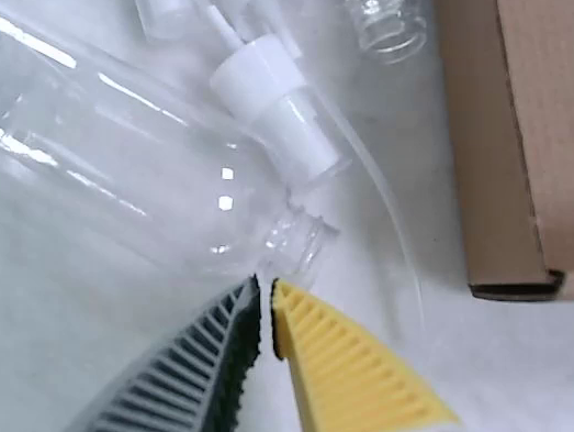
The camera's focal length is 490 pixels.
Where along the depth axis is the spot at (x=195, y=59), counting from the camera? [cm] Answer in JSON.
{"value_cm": 16.2}
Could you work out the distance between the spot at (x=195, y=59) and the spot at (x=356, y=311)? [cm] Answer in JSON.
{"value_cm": 9.6}
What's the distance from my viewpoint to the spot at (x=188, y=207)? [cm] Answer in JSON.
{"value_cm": 15.3}
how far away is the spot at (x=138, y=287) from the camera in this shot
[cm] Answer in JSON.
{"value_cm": 15.3}
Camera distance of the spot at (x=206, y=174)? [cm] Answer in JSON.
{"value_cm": 15.7}
